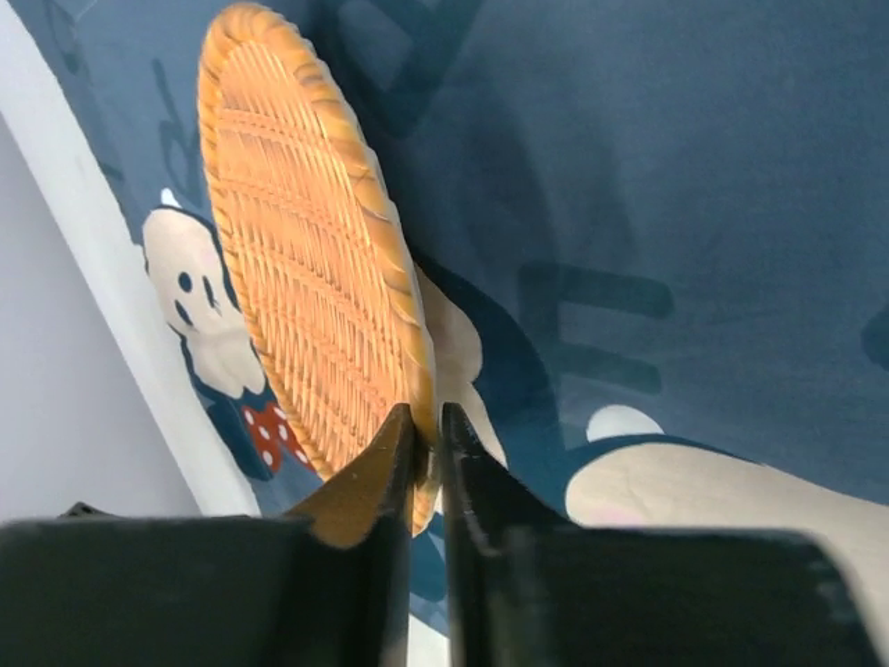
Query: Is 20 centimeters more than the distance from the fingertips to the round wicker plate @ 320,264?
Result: Yes.
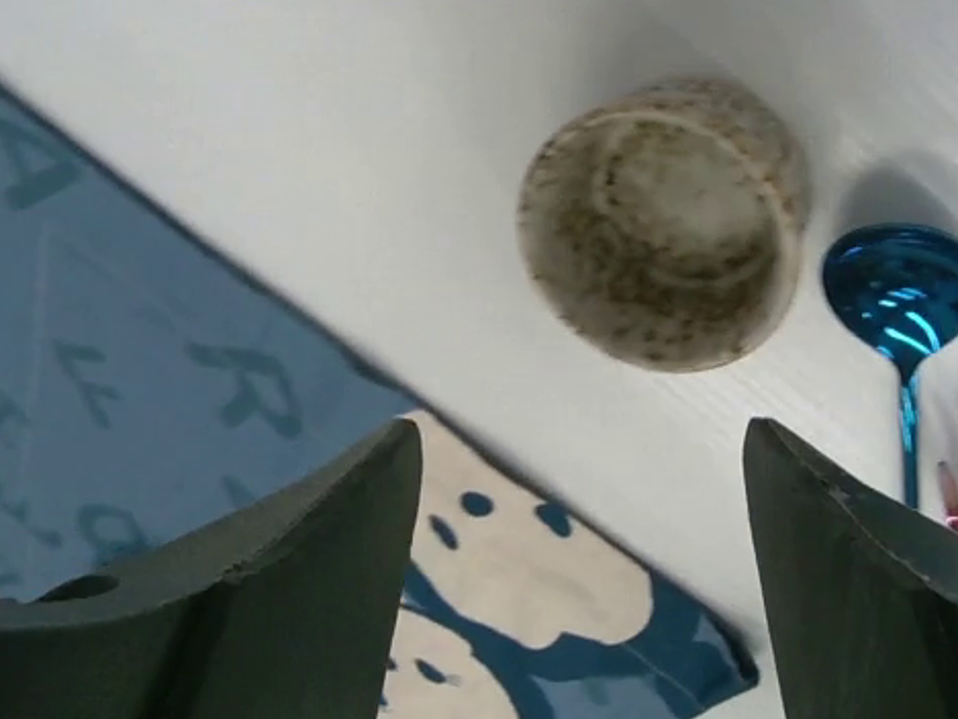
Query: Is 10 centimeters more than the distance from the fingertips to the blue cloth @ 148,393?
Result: No.
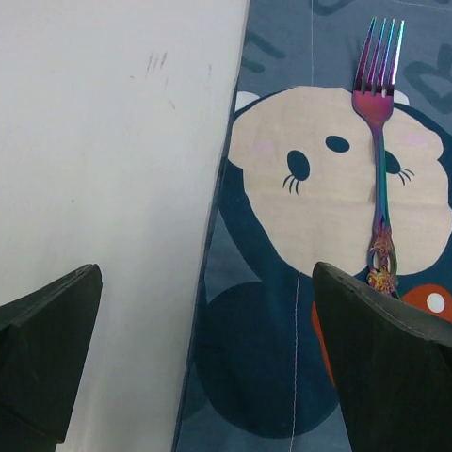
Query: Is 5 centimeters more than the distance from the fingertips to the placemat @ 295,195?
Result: No.
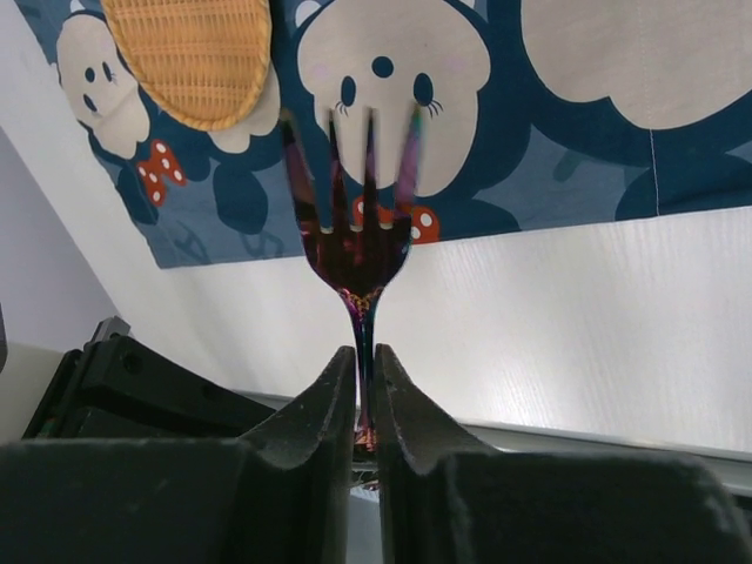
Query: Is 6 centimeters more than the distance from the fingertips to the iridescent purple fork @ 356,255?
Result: Yes.
